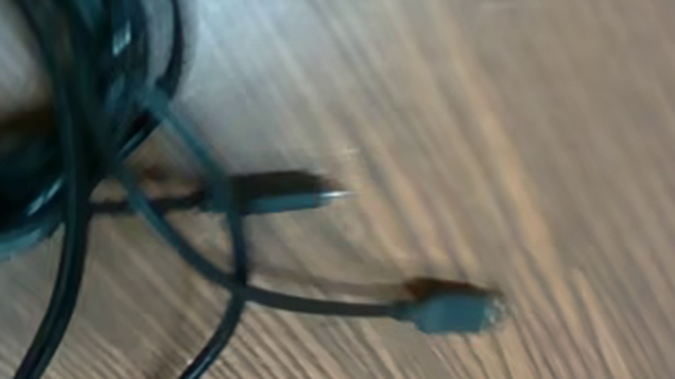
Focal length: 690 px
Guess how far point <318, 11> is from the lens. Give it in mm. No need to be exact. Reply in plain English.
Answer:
Roughly 175 mm from the viewpoint.
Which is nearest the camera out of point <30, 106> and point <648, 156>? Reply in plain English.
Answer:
Closer: point <30, 106>
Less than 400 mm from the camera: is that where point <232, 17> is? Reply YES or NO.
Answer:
YES
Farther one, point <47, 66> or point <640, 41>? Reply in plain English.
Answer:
Point <640, 41> sits farther back.
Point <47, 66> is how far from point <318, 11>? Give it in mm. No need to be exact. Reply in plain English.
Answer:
The distance is about 68 mm.
